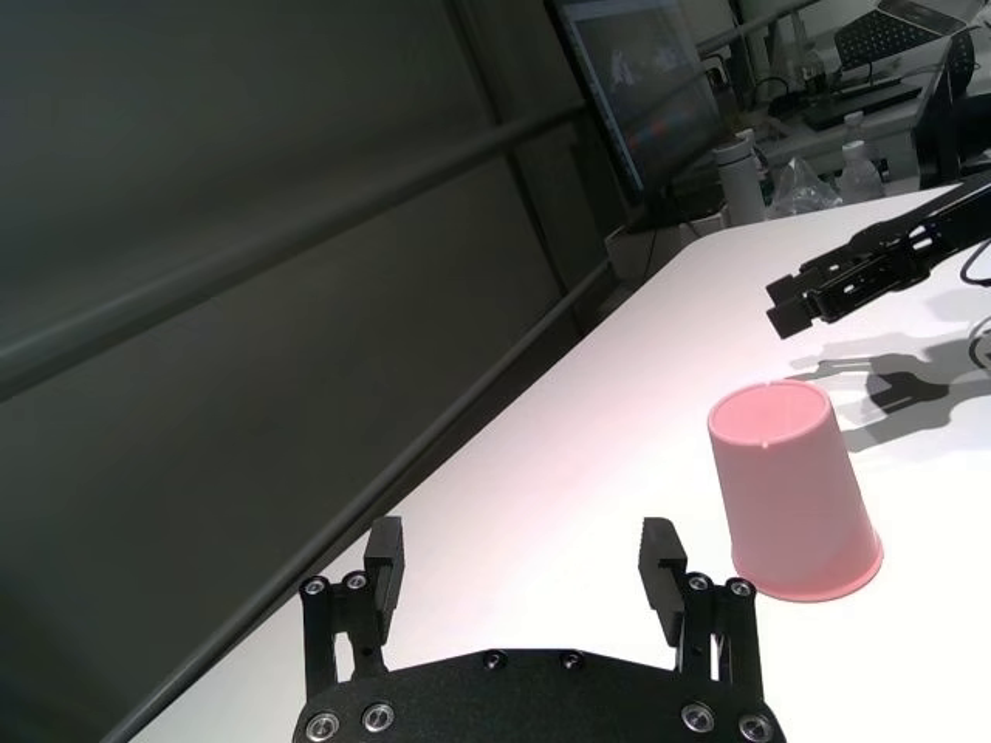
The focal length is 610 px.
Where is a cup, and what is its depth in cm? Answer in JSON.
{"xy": [807, 545], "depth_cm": 25.3}
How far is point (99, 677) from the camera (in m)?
0.714
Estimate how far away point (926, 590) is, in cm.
25.2
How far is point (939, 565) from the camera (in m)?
0.260
